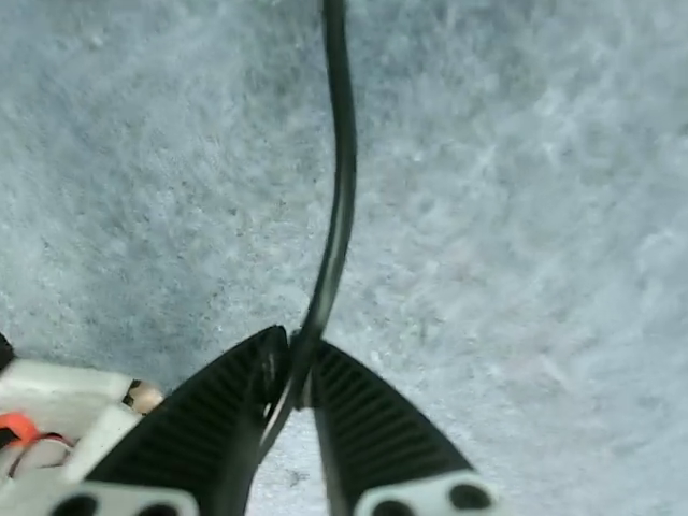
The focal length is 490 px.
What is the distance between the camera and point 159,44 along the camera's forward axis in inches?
5.86

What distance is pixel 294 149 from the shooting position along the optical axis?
0.162 m

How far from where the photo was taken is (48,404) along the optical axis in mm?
214

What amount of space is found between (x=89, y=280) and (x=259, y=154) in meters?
0.091

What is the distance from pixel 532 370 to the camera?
203 mm

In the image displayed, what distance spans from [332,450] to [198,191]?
112 millimetres

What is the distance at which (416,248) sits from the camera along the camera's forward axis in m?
0.178

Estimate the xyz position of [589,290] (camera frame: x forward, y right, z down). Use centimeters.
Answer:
(18.1, 9.4, 1.4)

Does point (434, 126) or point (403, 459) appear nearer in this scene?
point (403, 459)

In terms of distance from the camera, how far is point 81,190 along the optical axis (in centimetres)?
17.7

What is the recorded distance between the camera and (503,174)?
0.528ft

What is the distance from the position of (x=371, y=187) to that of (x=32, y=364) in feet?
0.571

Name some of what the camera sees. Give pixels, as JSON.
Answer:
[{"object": "black cord", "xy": [341, 160]}]

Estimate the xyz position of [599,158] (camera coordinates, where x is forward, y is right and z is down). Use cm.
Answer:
(15.6, 8.4, -3.0)

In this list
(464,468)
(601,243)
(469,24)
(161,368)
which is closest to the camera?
(464,468)

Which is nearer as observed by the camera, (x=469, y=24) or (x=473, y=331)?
(x=469, y=24)

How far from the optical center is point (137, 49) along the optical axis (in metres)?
0.150

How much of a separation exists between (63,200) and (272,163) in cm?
8.0
